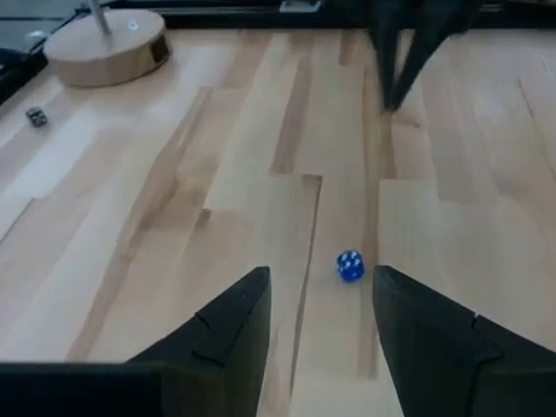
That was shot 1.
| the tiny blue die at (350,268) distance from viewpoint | 9.4 inches |
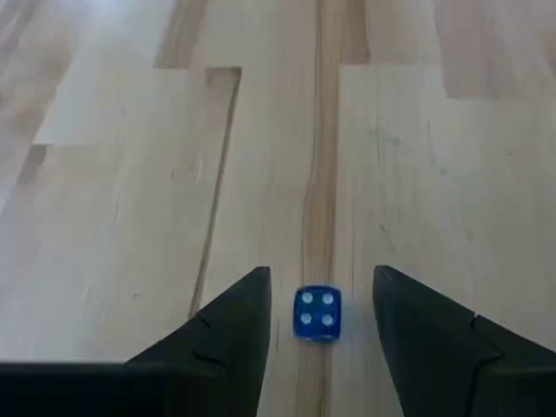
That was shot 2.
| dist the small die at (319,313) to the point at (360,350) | 0.7 inches |
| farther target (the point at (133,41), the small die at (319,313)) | The point at (133,41) |
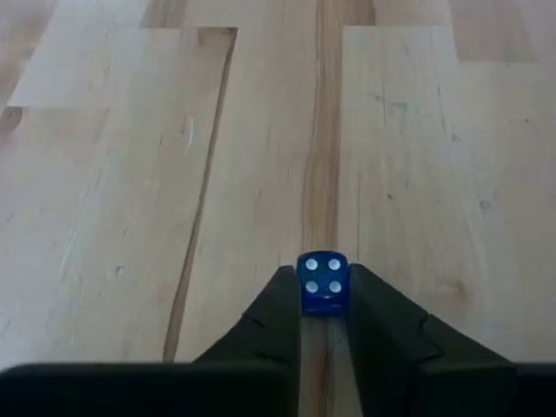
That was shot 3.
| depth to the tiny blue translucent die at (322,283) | 4.0 inches |
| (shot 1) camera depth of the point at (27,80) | 18.3 inches |
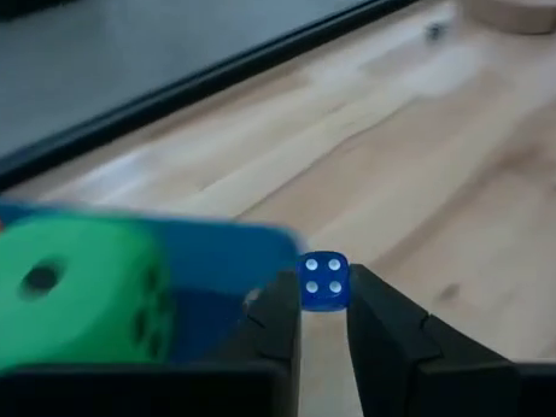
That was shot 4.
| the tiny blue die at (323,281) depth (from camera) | 4.0 inches |
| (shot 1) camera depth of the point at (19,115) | 16.3 inches |
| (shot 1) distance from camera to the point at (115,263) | 10.6 inches |
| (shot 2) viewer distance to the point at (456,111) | 6.1 inches |
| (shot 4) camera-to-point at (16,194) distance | 12.3 inches |
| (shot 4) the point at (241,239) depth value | 8.5 inches |
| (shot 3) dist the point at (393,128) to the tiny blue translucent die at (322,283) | 2.5 inches |
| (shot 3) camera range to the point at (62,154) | 5.6 inches |
